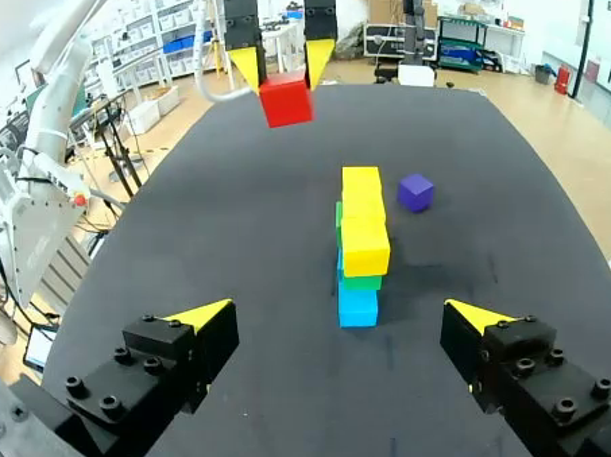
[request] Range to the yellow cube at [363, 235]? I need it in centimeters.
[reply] Approx. 18.9 centimeters
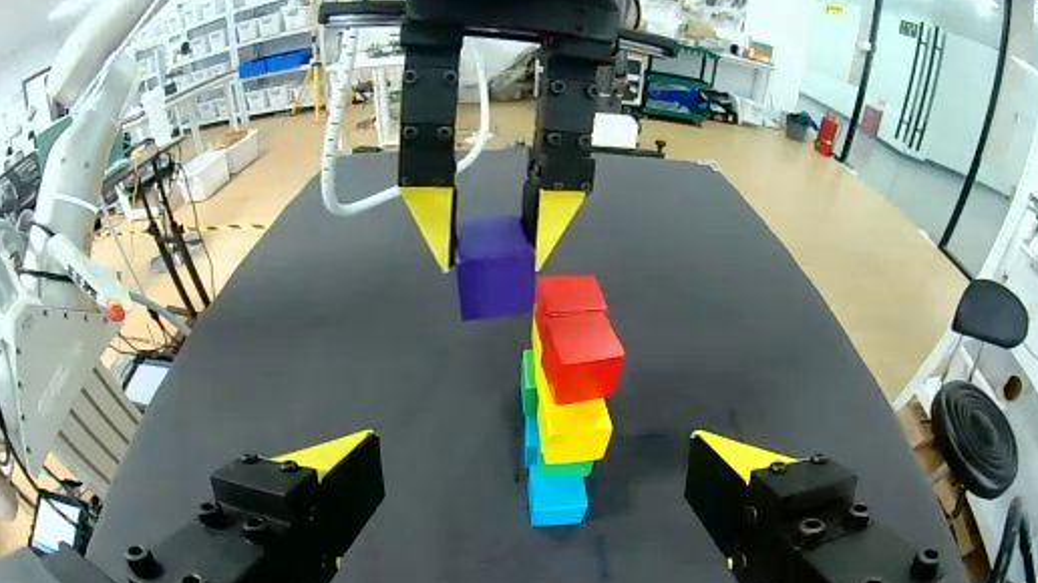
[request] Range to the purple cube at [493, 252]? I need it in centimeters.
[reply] Approx. 16.5 centimeters
